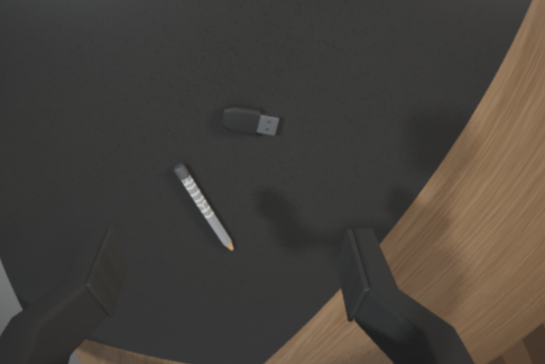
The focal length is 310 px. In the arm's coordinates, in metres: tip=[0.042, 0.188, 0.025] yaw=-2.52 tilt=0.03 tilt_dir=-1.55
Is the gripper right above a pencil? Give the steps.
Pencil: at (203, 205)
Going straight down, the gripper lands at: (236, 129)
Gap right in the picture: about -0.026 m
Gap up in the picture: about -0.057 m
Picture right, in the arm's axes = (cos(yaw), sin(yaw)) = (cos(-2.52), sin(-2.52)) = (-0.813, -0.582)
Picture up, in the arm's axes = (-sin(yaw), cos(yaw)) = (0.582, -0.813)
Move = gap right * picture right + gap up * picture up = -0.026 * (-0.813, -0.582) + (-0.057) * (0.582, -0.813) = (-0.012, 0.061) m
New position = tip + move = (0.042, 0.188) + (-0.012, 0.061) = (0.030, 0.249) m
Distance to move = sqrt((-0.012)^2 + 0.061^2) = 0.062 m
Lined up (within 0.02 m)? 0.062 >= 0.02, so no
